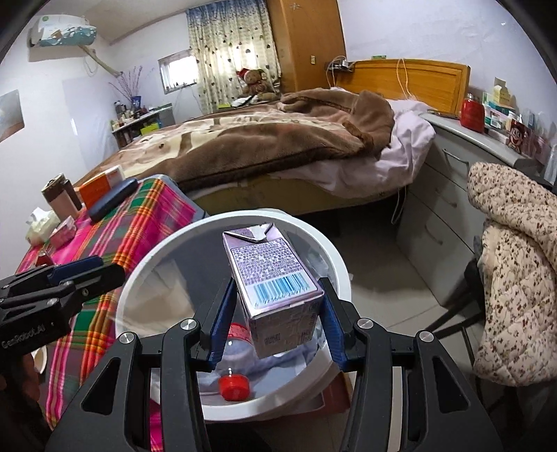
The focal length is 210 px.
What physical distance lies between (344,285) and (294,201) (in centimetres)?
52.5

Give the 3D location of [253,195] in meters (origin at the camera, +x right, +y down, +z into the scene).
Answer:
(-0.060, -0.108, 0.661)

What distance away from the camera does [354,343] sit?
0.069 metres

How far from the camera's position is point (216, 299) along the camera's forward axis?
0.093m

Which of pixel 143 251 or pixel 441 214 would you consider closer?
pixel 143 251

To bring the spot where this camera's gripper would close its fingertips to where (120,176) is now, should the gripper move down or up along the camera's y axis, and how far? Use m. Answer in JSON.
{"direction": "up", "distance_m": 0.171}

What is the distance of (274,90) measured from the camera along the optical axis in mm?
2222

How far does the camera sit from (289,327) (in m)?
0.099

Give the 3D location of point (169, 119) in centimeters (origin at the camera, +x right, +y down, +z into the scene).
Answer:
(-129.7, -139.3, 219.8)

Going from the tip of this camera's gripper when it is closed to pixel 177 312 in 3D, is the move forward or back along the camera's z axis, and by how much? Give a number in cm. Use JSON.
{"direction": "forward", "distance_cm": 11.0}

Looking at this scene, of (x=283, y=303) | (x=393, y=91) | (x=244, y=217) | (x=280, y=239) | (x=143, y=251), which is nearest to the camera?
(x=283, y=303)

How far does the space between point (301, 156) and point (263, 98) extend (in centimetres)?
204.1

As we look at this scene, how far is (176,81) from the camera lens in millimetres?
2050

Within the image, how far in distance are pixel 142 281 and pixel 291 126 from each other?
58.8cm

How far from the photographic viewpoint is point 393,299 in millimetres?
656

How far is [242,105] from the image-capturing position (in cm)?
208.0

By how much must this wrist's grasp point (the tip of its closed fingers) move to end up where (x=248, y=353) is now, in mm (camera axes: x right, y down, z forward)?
(-27, 92, 67)

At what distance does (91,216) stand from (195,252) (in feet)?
1.015

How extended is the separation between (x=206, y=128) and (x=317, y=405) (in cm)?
145.0

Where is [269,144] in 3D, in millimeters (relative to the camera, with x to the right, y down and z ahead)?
(-9, -261, 618)

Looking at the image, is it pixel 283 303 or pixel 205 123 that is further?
pixel 205 123

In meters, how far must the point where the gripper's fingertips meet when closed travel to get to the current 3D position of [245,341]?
0.115

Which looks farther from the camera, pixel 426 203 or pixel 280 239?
pixel 426 203

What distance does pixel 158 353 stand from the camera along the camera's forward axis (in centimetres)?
6.2

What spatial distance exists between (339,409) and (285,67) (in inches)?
100.31

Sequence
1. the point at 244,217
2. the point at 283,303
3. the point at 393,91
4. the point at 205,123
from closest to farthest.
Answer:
the point at 283,303, the point at 244,217, the point at 393,91, the point at 205,123

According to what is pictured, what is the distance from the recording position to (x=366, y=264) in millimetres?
795
